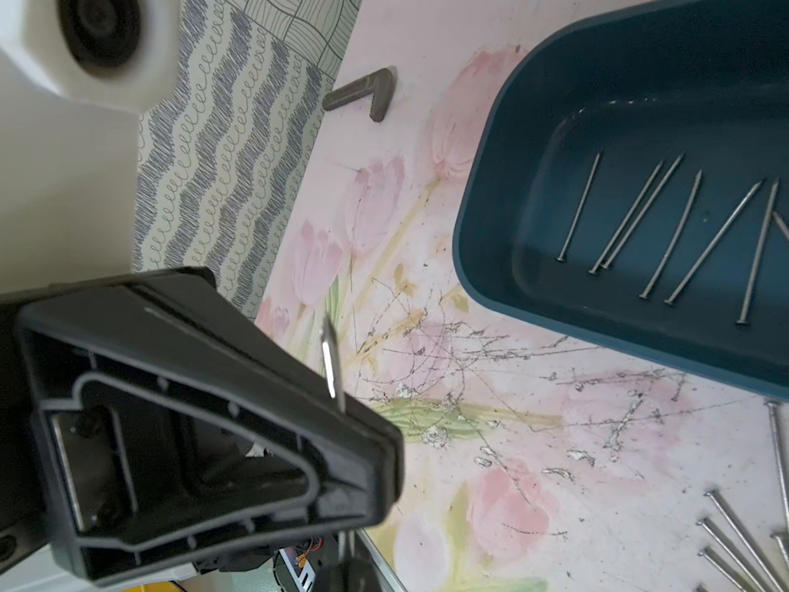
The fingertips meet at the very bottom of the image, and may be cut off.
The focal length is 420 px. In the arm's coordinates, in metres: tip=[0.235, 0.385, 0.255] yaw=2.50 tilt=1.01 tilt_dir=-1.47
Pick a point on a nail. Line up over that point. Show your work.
Nail: pixel (755, 187)
Going straight down, the gripper lands at: (633, 501)
Gap right in the picture ~ 0.079 m
Gap up in the picture ~ 0.159 m
Picture right, in the arm's axes = (cos(yaw), sin(yaw)) = (cos(2.50), sin(2.50)) = (-0.801, 0.598)
Picture up, in the arm's axes = (-sin(yaw), cos(yaw)) = (-0.598, -0.801)
Move = gap right * picture right + gap up * picture up = 0.079 * (-0.801, 0.598) + 0.159 * (-0.598, -0.801) = (-0.158, -0.080) m
Goal = tip + move = (0.235, 0.385) + (-0.158, -0.080) = (0.077, 0.305) m
Distance to move = sqrt((-0.158)**2 + (-0.080)**2) = 0.177 m
Lined up before the move (within 0.02 m)? 0.177 >= 0.02, so no
